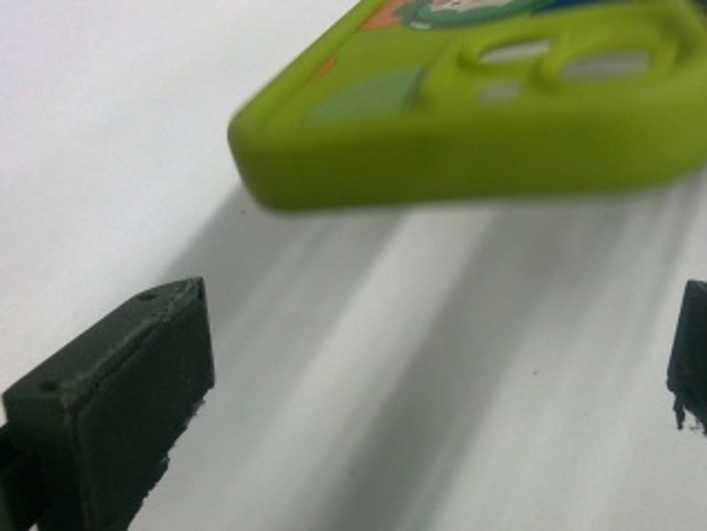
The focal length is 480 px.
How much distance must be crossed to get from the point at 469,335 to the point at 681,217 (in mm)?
112

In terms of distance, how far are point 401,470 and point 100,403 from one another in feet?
0.381

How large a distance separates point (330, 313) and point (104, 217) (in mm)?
95

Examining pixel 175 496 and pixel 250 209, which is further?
pixel 250 209

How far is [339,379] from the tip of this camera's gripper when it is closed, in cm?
7.0

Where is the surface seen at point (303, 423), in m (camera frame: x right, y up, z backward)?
(-0.016, -0.053, -0.163)

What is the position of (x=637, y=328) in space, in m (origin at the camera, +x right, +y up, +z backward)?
(0.110, -0.024, -0.176)

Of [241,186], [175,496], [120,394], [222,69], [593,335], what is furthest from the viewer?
[222,69]

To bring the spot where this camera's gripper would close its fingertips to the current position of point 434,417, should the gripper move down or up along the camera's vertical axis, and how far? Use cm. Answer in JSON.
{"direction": "down", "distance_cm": 4.5}

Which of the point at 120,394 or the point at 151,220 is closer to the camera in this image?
the point at 120,394

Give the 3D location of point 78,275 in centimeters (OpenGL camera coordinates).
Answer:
(-10.0, -0.4, -18.4)

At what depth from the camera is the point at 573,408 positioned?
16.5cm

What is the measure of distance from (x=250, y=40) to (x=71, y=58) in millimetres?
78

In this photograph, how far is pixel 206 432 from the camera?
162 mm

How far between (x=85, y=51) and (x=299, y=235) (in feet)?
0.445

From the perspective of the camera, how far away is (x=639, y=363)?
0.171 m

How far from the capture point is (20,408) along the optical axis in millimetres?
60

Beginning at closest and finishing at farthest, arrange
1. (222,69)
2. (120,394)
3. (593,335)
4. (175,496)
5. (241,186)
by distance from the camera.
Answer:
(120,394)
(175,496)
(593,335)
(241,186)
(222,69)

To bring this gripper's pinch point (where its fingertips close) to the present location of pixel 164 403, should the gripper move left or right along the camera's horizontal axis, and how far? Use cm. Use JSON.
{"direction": "left", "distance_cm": 4.9}

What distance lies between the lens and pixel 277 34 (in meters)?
0.233

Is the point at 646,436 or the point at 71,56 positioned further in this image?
the point at 71,56

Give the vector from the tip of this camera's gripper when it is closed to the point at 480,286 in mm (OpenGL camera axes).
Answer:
(29, -1, -70)

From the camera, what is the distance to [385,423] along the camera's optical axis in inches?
6.42

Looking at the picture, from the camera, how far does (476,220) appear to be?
194mm

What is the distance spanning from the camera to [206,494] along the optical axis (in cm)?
15.5

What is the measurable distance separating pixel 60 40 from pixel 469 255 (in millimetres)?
207

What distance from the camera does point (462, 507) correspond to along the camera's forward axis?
153mm
